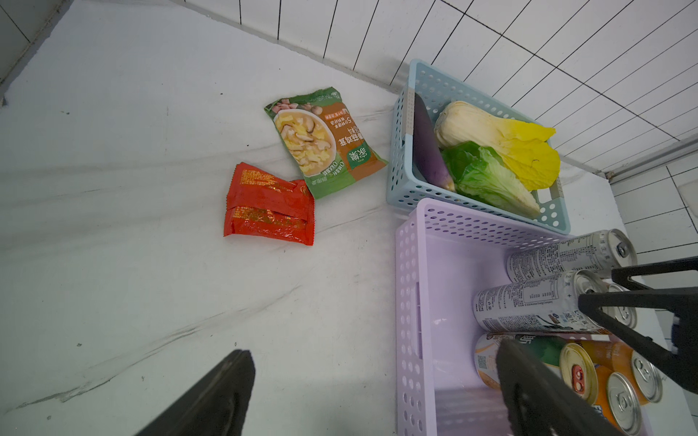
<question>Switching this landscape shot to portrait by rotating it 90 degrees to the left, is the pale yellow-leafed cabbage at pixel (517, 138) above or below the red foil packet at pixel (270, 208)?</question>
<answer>above</answer>
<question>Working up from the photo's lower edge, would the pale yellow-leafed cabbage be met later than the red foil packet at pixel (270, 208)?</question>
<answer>yes</answer>
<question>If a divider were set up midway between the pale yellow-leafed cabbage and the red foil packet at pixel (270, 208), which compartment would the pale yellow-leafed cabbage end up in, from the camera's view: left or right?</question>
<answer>right</answer>
